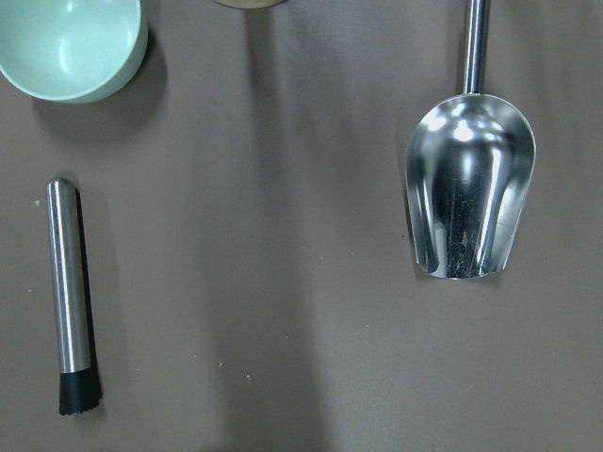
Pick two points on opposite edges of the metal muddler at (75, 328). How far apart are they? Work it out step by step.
Physical size ≈ 20.2 cm
Endpoints: (67, 181), (81, 411)
Size in pixels = √((81 − 67)² + (411 − 181)²) = 230 px
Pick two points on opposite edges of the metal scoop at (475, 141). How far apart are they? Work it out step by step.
Physical size ≈ 8.9 cm
Endpoints: (418, 126), (534, 157)
Size in pixels = √((534 − 418)² + (157 − 126)²) = 120 px
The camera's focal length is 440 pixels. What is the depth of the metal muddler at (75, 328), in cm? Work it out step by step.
Distance = focal length × physical size ÷ size in pixels = 440 × 20.2 ÷ 230 = 38.6 cm
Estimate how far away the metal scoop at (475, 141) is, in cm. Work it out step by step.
Distance = focal length × physical size ÷ size in pixels = 440 × 8.9 ÷ 120 = 32.6 cm
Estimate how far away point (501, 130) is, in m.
0.327
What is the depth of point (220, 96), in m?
0.396
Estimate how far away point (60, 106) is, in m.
0.412
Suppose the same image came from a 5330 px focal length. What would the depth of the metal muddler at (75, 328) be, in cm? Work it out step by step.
Distance = focal length × physical size ÷ size in pixels = 5330 × 20.2 ÷ 230 = 468.1 cm
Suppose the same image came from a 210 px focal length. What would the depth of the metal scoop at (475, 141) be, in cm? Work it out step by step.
Distance = focal length × physical size ÷ size in pixels = 210 × 8.9 ÷ 120 = 15.6 cm
